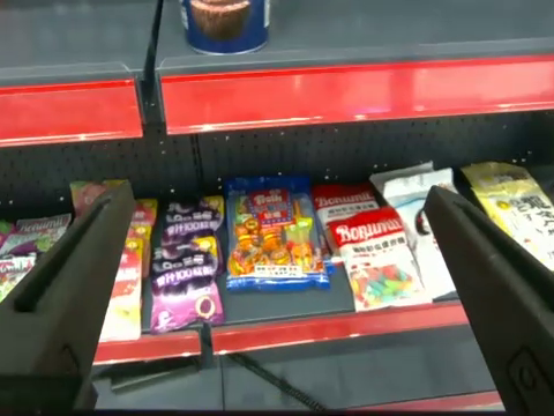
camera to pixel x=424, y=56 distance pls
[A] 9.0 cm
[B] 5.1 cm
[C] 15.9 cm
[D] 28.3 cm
[D] 28.3 cm
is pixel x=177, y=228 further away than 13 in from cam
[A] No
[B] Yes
[B] Yes
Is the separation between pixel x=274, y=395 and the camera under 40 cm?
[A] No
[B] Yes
[A] No
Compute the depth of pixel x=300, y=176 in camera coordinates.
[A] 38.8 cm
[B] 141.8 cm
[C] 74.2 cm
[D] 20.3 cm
[C] 74.2 cm
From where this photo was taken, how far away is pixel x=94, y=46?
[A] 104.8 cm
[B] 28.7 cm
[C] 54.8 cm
[B] 28.7 cm
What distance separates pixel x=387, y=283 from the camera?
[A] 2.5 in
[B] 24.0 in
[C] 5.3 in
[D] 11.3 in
[B] 24.0 in
